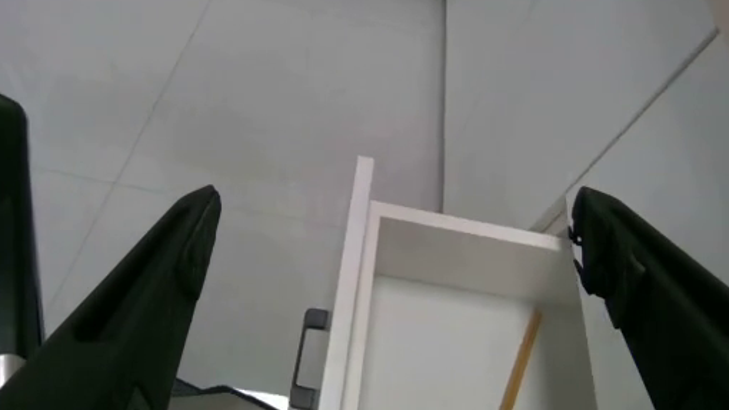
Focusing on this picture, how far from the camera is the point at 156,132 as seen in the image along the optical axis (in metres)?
1.11

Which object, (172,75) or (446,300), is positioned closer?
(446,300)

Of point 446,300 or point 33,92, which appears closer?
point 446,300

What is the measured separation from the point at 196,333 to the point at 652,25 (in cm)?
85.3

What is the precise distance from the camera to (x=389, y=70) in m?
1.22

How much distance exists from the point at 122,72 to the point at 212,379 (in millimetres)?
837

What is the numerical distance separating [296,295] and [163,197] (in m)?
0.38

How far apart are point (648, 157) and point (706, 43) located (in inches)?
3.94

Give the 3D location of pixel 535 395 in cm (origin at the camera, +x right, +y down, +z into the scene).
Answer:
(19.2, 21.5, 51.3)

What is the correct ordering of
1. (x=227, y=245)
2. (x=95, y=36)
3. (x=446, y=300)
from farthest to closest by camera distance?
(x=95, y=36), (x=227, y=245), (x=446, y=300)

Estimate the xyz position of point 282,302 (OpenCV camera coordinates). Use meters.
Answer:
(-0.162, 0.192, 0.910)

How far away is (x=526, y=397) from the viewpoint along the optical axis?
20.16 inches

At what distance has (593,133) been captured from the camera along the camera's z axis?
508 millimetres

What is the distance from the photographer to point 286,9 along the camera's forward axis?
1343 millimetres

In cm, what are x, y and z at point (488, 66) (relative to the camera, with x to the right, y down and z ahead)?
(26.2, -29.4, 98.1)

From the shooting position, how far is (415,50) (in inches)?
49.83

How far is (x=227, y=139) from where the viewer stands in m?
1.10

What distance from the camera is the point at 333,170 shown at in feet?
3.46

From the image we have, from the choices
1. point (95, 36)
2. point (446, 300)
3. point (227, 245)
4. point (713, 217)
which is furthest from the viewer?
point (95, 36)

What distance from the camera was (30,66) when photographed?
1.21 metres

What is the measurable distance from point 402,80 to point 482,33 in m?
0.23

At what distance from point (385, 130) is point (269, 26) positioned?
490 millimetres

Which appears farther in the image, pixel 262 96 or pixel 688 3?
pixel 262 96
